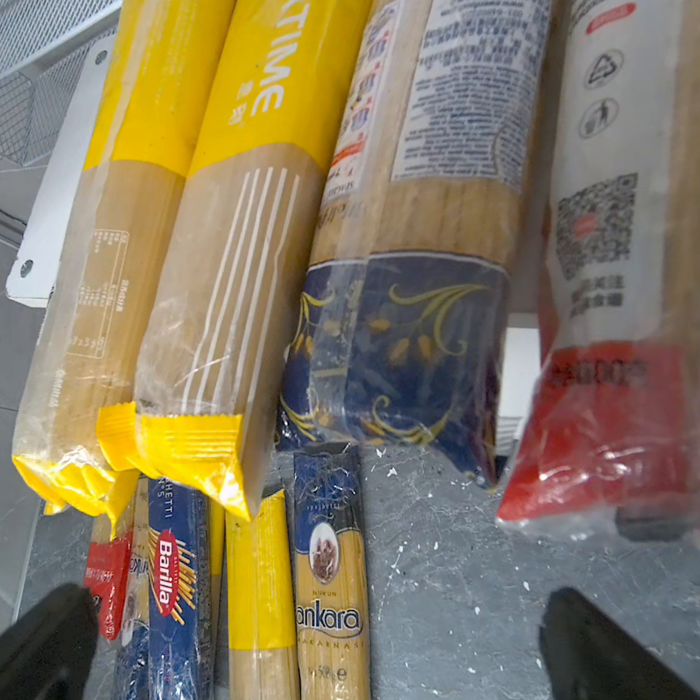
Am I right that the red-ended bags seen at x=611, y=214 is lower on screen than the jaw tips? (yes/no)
No.

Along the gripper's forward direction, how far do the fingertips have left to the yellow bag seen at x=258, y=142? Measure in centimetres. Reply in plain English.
Along the gripper's pointing direction, the yellow bag seen at x=258, y=142 lies ahead of the fingertips by 13.3 centimetres.

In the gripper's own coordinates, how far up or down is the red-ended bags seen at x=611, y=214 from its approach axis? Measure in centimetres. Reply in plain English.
For the arm to point straight at the red-ended bags seen at x=611, y=214, its up/down shift in the tool frame is 6.2 centimetres up.

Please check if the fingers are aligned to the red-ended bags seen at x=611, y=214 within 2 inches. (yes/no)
No.

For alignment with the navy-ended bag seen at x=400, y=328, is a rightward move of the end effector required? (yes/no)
Yes.

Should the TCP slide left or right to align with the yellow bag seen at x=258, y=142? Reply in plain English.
The side of the gripper that the yellow bag seen at x=258, y=142 is on is the left.

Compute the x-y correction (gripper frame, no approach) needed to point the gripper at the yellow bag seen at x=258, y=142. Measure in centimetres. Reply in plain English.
To line the gripper up with the yellow bag seen at x=258, y=142 in its own frame, it should move 2.1 centimetres left and 7.1 centimetres up.

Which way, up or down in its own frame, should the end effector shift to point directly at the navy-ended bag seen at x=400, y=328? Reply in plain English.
In the gripper's frame, the vertical direction toward the navy-ended bag seen at x=400, y=328 is up.

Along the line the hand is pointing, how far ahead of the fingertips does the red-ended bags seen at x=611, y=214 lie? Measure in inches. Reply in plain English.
Along the tool axis, the red-ended bags seen at x=611, y=214 sits beyond the tool tip by 2.2 inches.

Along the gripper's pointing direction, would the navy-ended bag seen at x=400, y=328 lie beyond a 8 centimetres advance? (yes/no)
No.

